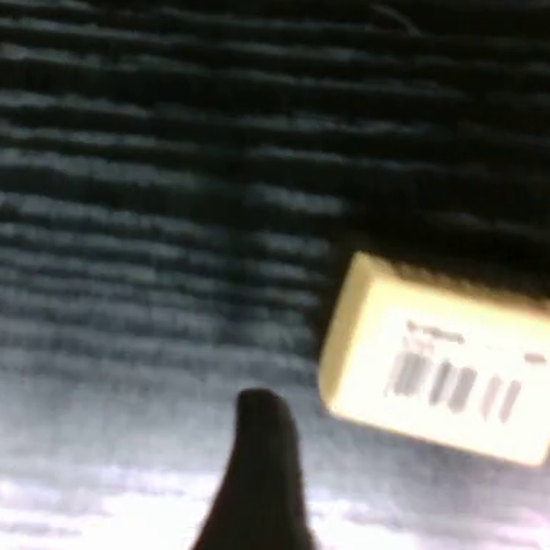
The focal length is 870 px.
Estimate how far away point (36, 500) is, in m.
0.160
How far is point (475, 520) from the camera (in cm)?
16.0
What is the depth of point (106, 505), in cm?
16.0
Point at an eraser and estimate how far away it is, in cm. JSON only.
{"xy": [456, 357], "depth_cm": 13.3}
